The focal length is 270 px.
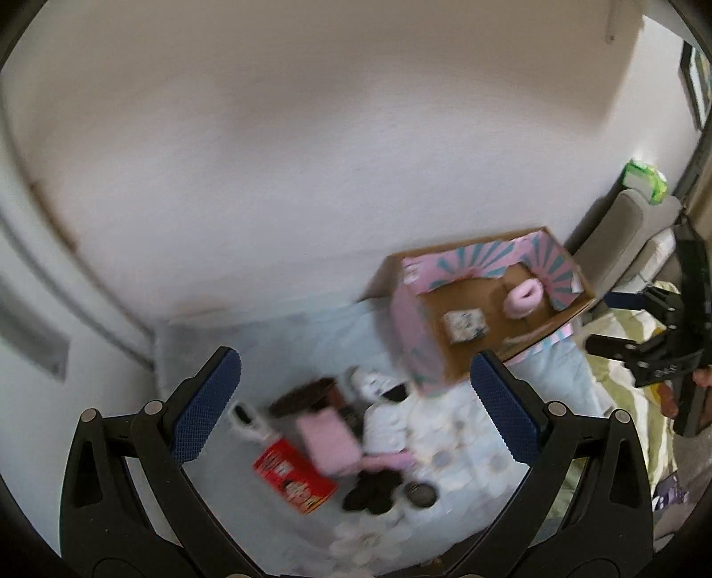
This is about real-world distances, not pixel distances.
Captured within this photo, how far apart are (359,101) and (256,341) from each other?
0.34 metres

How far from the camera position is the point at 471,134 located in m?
0.23

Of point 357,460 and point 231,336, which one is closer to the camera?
point 357,460

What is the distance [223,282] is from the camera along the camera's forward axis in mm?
311

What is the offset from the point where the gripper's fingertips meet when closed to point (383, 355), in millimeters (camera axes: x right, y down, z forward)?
(41, 67, 258)

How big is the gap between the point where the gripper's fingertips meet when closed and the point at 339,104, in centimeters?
18.2

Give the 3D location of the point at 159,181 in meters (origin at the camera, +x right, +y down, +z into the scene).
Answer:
(-0.168, -0.090, 0.178)

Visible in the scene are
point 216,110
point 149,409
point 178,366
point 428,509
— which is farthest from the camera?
point 178,366

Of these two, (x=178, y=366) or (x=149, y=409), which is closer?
(x=149, y=409)

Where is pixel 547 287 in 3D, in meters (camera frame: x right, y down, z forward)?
(0.365, 0.003, 0.431)

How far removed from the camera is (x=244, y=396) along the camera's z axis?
1.116 ft

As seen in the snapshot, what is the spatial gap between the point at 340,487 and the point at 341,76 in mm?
430

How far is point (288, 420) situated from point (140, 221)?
0.985ft

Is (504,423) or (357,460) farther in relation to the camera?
(357,460)

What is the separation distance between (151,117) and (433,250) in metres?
0.36

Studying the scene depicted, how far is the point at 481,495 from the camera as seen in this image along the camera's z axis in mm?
267

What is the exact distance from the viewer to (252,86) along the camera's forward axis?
0.477 ft

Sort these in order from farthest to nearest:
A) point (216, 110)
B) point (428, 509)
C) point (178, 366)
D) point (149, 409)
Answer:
point (178, 366) > point (428, 509) > point (216, 110) > point (149, 409)

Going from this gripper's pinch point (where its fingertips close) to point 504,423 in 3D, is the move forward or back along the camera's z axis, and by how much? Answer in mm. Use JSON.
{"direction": "back", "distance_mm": 56}

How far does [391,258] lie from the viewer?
14.41 inches

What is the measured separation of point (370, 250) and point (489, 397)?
26.8cm

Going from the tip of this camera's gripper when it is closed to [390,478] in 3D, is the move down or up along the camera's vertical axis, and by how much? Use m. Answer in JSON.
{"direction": "down", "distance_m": 0.195}

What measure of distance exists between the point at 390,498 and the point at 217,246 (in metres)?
0.35

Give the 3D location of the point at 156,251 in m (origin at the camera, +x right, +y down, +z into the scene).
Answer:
(-0.214, -0.037, 0.237)

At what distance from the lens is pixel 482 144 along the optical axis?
0.794 feet

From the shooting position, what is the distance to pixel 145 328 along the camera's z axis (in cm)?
33.1

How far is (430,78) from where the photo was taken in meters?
0.17
